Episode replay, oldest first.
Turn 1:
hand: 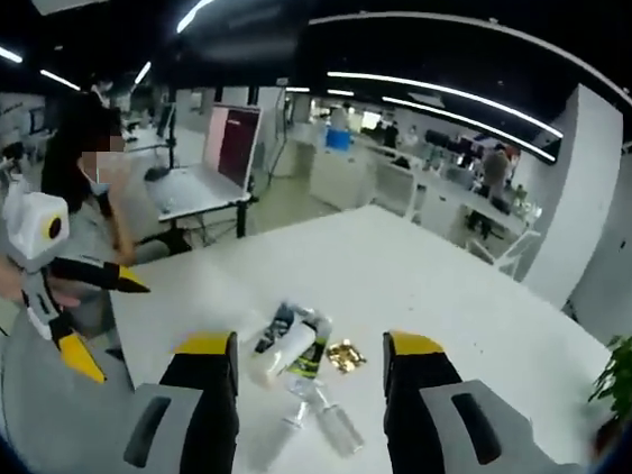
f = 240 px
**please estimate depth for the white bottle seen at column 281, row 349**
0.35 m

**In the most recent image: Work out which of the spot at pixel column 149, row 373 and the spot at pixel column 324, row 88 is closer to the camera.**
the spot at pixel column 149, row 373

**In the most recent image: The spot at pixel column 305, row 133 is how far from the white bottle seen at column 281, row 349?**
3.42 m

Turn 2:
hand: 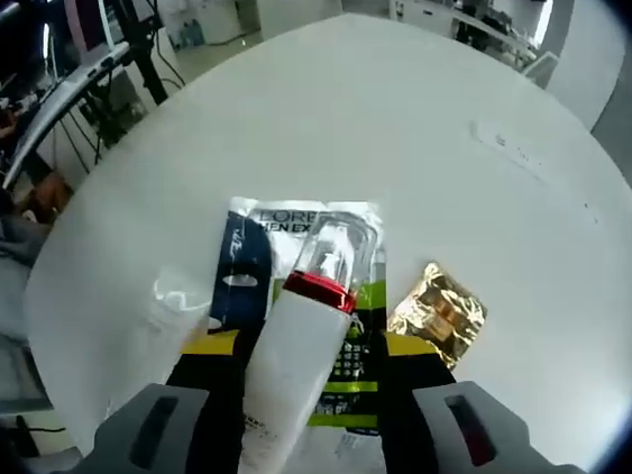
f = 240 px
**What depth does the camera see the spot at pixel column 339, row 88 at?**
0.27 m

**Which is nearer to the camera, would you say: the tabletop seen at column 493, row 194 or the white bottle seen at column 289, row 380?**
the white bottle

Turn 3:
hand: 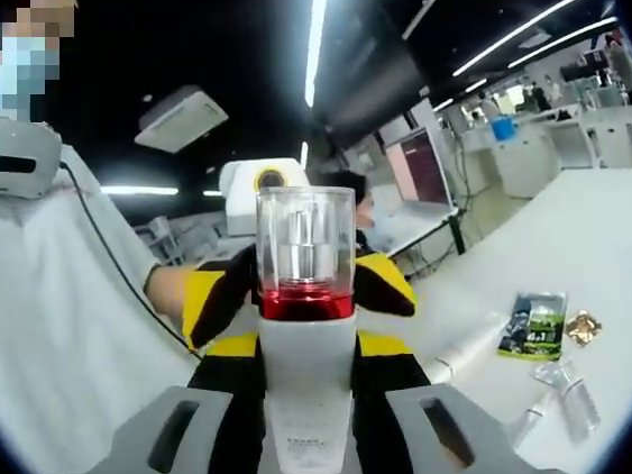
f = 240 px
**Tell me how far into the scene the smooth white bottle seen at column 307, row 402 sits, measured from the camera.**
0.08 m

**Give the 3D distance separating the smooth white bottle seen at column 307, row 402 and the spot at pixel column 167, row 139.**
3.12 m

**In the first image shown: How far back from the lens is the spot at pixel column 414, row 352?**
0.08 m

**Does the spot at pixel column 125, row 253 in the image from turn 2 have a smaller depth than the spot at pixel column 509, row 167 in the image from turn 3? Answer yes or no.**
yes

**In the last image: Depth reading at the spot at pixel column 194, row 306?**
0.11 m

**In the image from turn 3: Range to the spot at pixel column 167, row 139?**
2.31 m

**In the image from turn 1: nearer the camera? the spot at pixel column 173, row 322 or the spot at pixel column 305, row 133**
the spot at pixel column 173, row 322

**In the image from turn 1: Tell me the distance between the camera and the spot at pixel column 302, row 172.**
3.75 m

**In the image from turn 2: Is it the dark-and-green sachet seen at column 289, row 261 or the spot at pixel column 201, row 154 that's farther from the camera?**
the spot at pixel column 201, row 154

